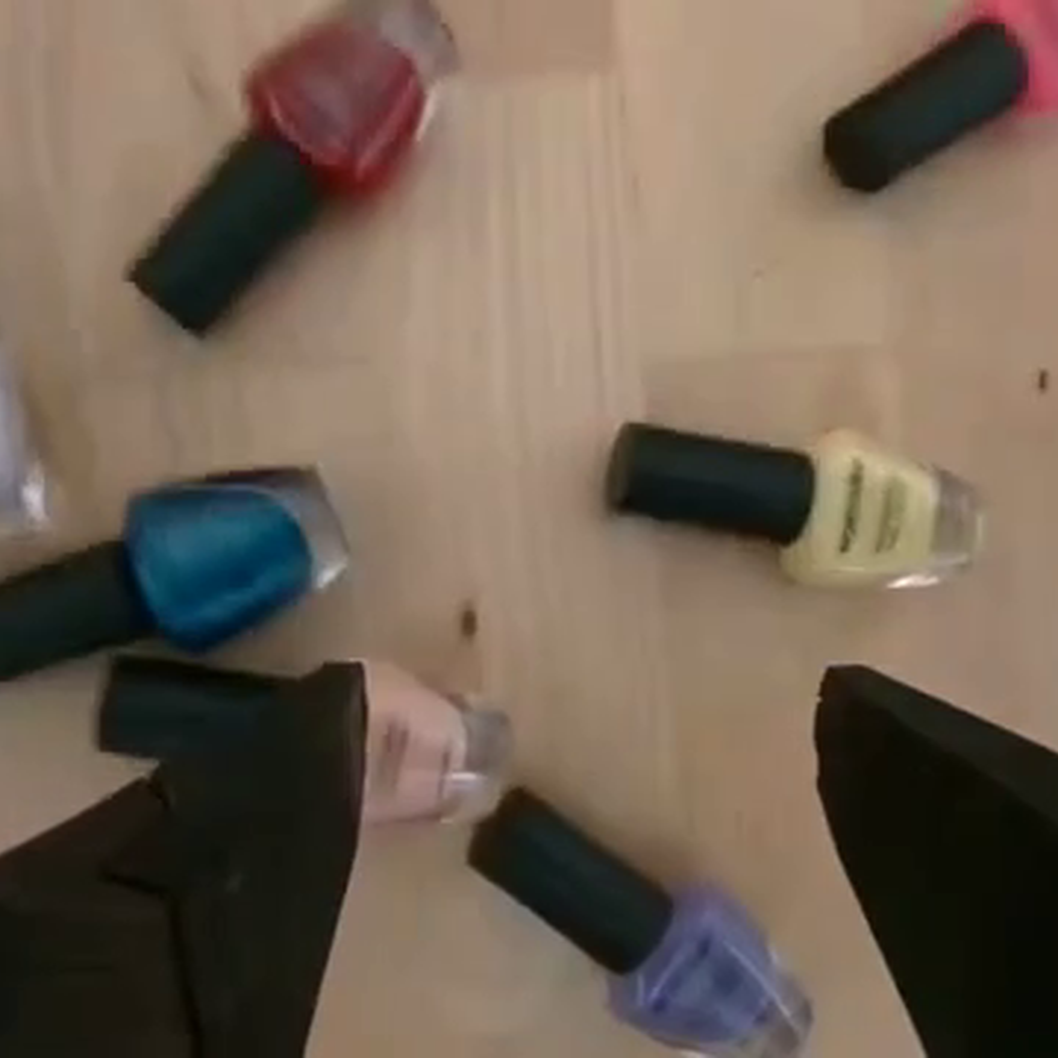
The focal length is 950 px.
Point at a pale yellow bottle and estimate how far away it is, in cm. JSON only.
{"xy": [871, 515], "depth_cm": 15.5}
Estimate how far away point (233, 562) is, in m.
0.137
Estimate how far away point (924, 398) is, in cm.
16.8
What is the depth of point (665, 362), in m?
0.163
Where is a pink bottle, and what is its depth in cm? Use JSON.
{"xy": [1033, 48], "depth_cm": 15.5}
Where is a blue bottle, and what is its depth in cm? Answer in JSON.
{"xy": [230, 548], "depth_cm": 13.7}
